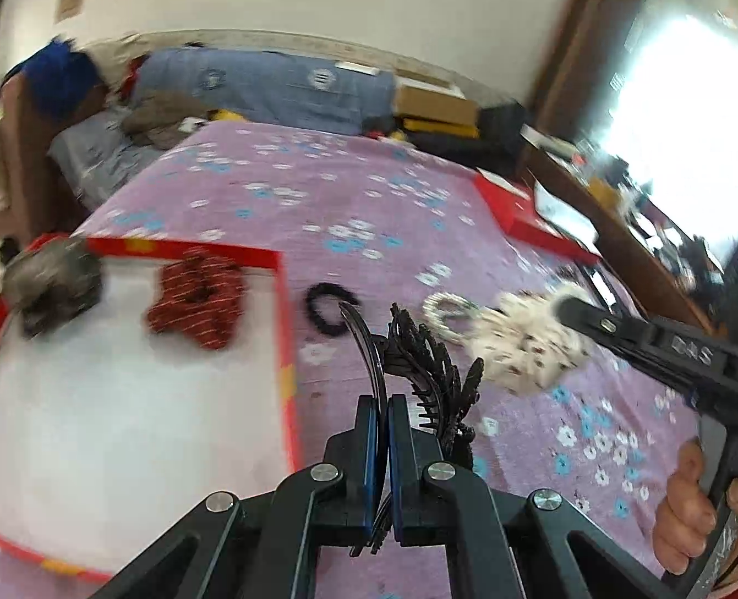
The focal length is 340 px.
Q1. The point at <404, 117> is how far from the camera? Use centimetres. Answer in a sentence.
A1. The point at <404, 117> sits about 129.5 centimetres away.

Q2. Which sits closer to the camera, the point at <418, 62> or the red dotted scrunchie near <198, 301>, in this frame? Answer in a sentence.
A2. The red dotted scrunchie near <198, 301> sits closer.

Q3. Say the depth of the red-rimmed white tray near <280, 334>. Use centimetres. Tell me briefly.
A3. 25.0 centimetres, roughly.

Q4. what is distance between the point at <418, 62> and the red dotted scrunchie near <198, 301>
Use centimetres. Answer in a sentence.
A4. I'd say 187.1 centimetres.

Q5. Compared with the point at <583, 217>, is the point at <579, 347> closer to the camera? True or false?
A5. True.

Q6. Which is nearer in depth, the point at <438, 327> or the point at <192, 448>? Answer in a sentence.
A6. Pretty sure it's the point at <192, 448>.

